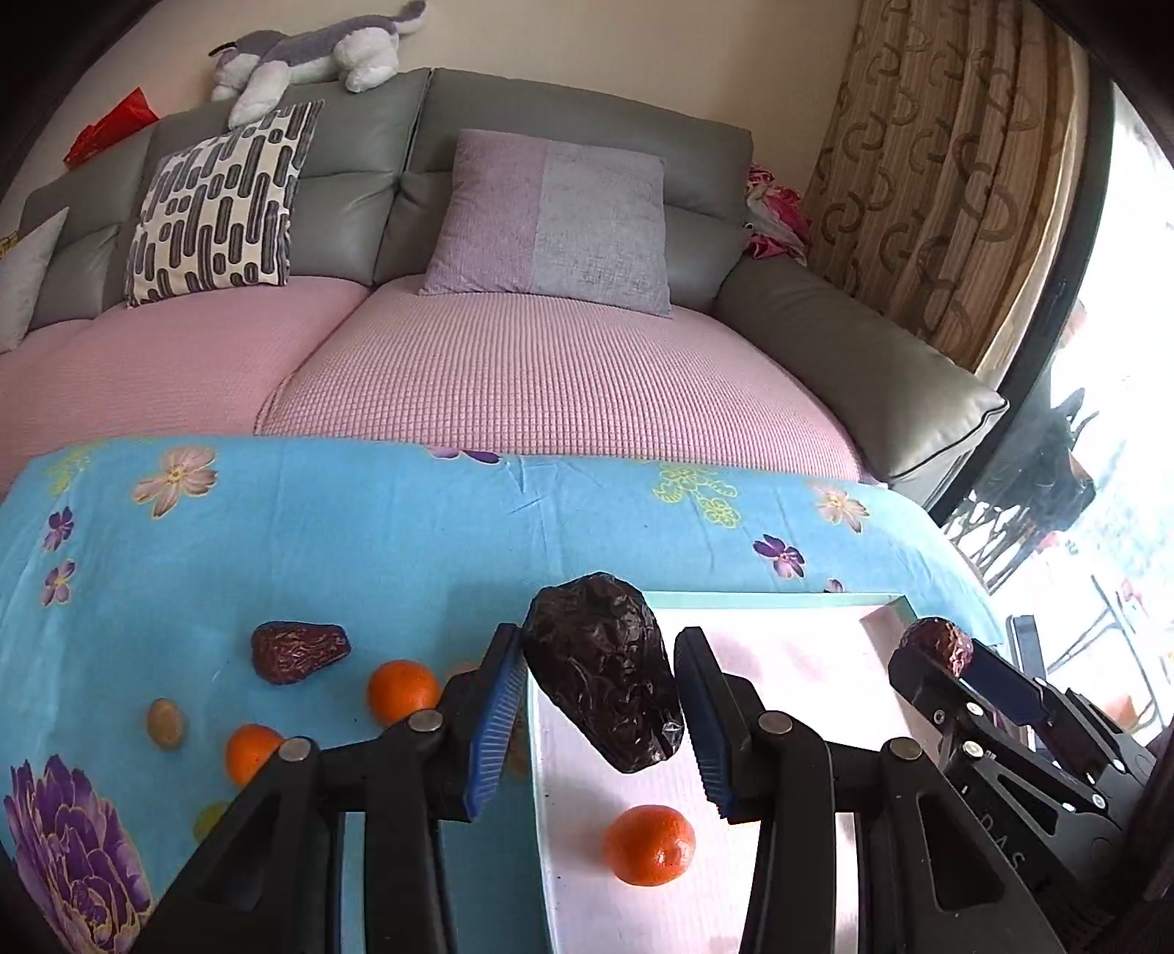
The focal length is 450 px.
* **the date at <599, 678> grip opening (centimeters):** 3.2
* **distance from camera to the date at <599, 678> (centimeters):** 10.3
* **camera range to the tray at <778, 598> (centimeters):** 27.0
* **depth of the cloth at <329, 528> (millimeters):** 258
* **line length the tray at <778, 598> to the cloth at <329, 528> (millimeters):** 295
